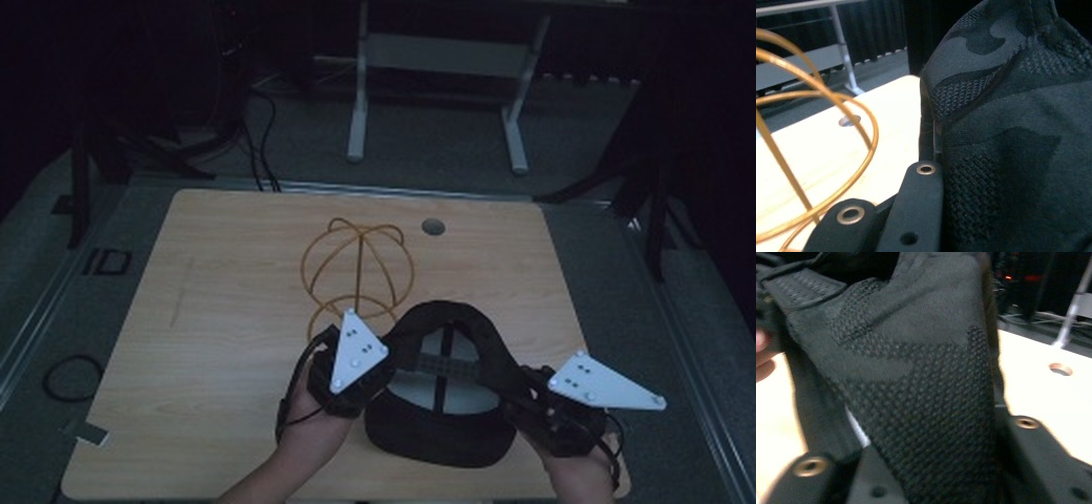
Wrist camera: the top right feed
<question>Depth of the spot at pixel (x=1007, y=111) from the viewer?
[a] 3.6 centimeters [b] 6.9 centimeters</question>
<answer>b</answer>
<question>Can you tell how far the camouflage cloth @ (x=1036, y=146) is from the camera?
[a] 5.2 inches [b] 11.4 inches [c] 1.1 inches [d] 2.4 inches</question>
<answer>d</answer>
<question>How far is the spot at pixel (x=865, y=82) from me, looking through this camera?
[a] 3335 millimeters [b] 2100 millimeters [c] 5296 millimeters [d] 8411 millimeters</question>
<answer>b</answer>
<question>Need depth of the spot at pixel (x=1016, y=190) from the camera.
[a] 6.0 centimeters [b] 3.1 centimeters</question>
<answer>a</answer>
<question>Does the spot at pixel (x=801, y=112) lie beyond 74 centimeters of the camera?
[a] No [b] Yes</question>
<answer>b</answer>
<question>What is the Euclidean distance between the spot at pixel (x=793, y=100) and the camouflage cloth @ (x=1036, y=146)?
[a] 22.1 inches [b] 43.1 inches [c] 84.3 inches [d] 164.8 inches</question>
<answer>c</answer>
